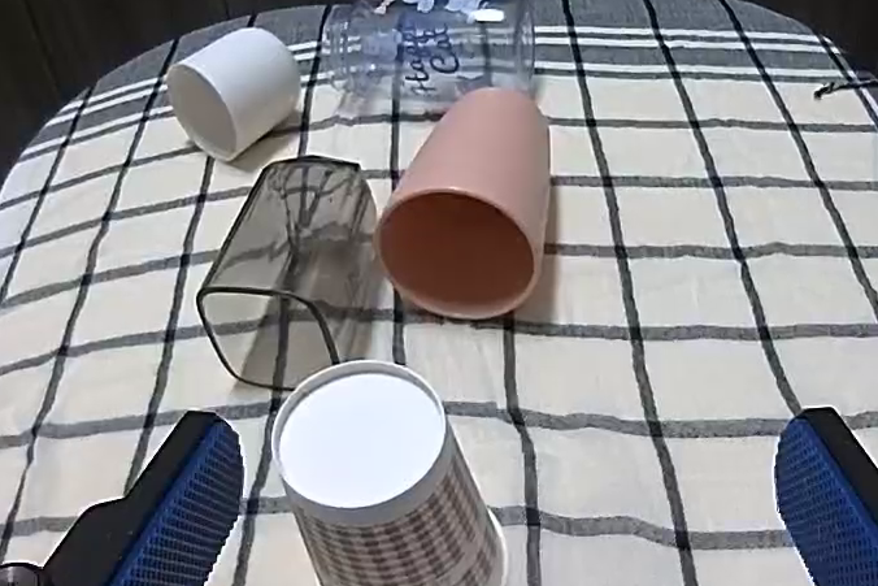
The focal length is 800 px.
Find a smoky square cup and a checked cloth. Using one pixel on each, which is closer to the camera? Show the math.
Smoky square cup: at (290, 277), depth ≈ 31.3 cm
Checked cloth: at (692, 355), depth ≈ 34.8 cm
Depths: 31.3 < 34.8
Answer: smoky square cup
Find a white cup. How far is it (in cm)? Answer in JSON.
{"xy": [234, 91], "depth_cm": 44.5}
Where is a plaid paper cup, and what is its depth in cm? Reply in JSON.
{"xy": [396, 524], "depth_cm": 21.0}
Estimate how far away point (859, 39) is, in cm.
109.6
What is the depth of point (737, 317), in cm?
36.2
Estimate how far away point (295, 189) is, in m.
0.358
